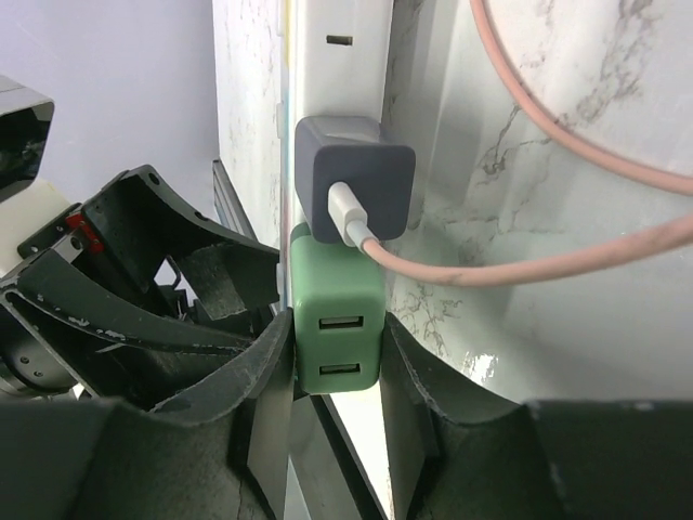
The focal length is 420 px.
The z-distance from the camera to the point at (188, 80) is 57.3 centimetres.
The point at (664, 121) has a depth from the camera of 8.0 centimetres.
The point at (22, 284) has a depth from the camera of 13.0 centimetres.
The distance from the point at (591, 102) to the point at (664, 121) is 1.6 centimetres.
Measured point to point, the point at (386, 174) and the point at (188, 80) are 55.5 centimetres apart.
Looking through the camera, the point at (386, 174) is about 11.6 centimetres away.
